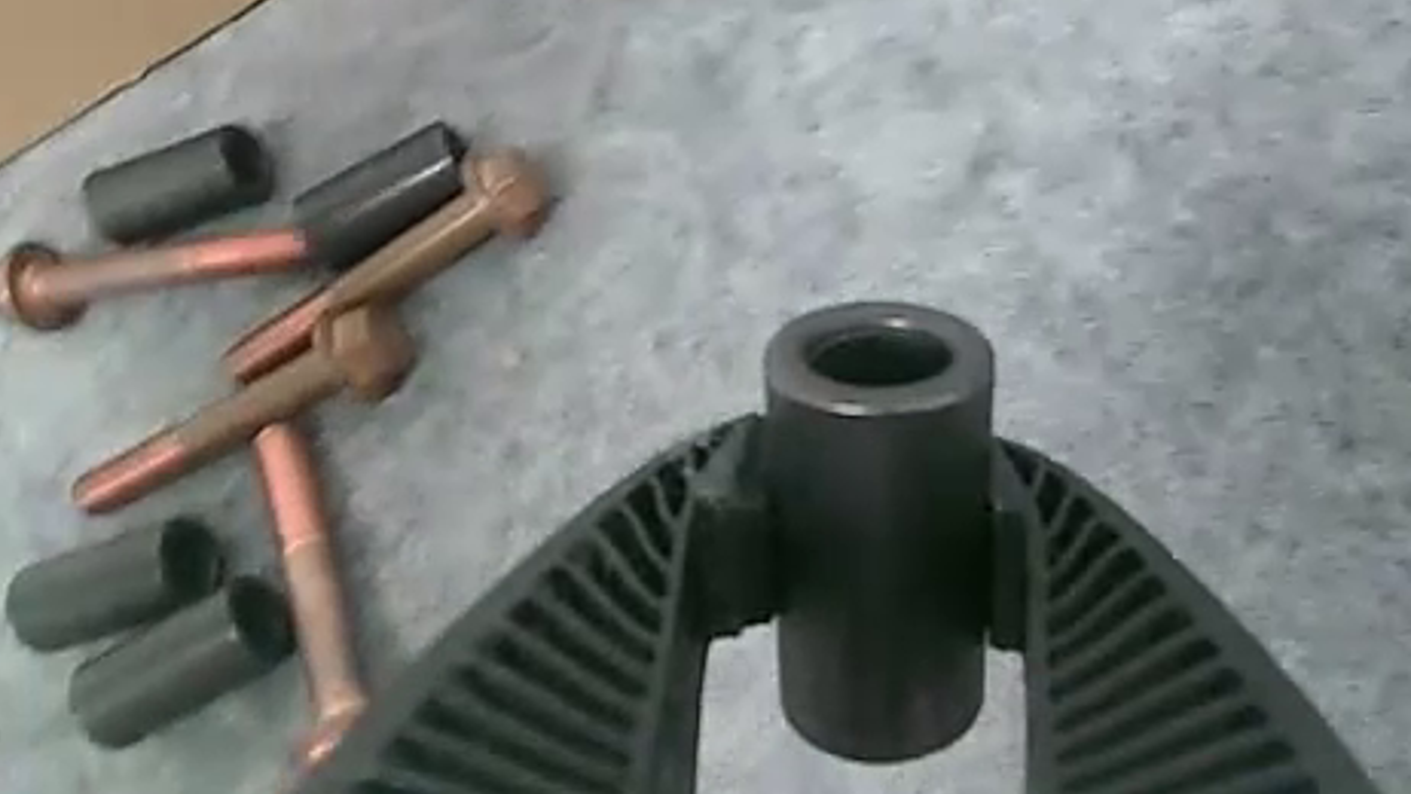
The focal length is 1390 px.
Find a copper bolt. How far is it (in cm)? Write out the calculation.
Pixel: (361, 349)
Opposite edges: (93, 467), (406, 338)
Size in pixels = √((406 − 93)² + (467 − 338)²) = 339 px
Actual size ≈ 6.9 cm
Depth = focal length × actual size / size in pixels = 1390 × 6.9 / 339 = 28.3 cm
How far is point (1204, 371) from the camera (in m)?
0.23
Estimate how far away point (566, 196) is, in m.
0.28
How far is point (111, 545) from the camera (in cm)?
25.9
